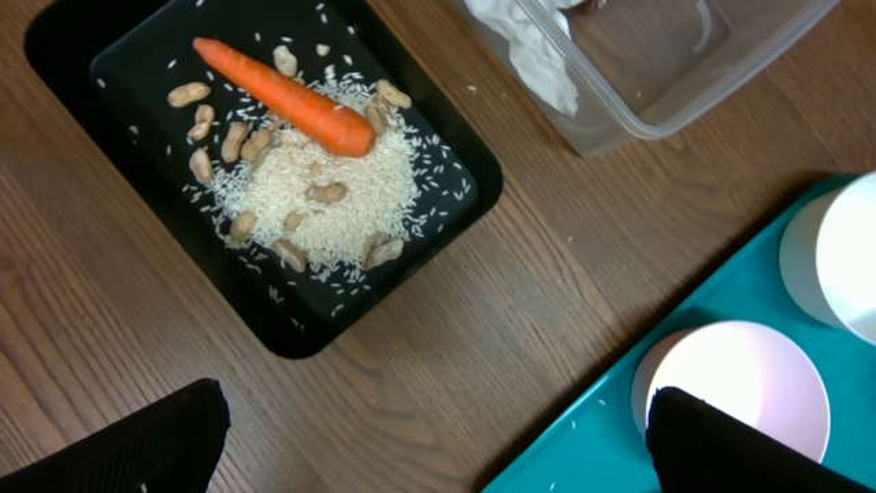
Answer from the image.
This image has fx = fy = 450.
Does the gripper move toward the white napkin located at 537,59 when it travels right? Yes.
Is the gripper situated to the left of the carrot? No.
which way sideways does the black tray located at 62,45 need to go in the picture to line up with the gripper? Right.
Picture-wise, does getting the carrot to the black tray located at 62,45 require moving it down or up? Up.
